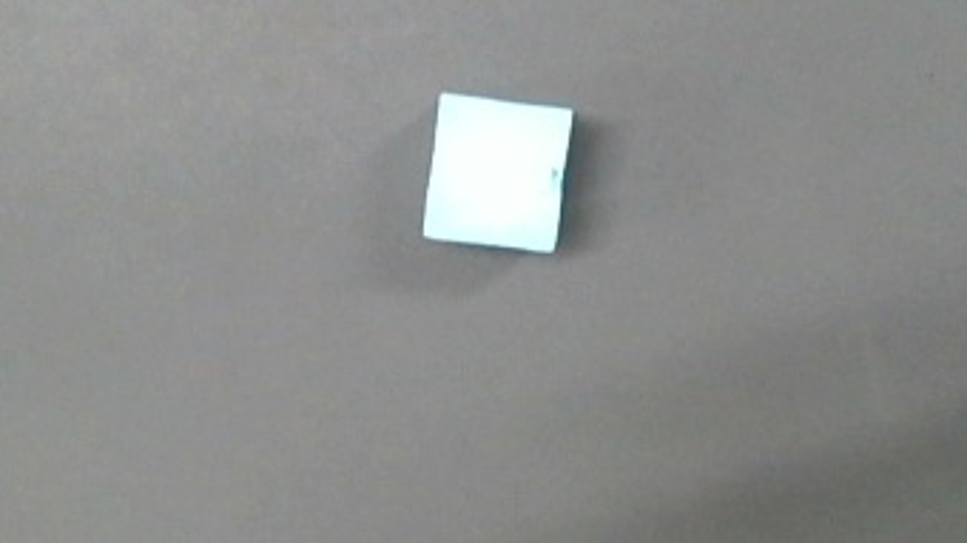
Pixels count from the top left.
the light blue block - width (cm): 5.6
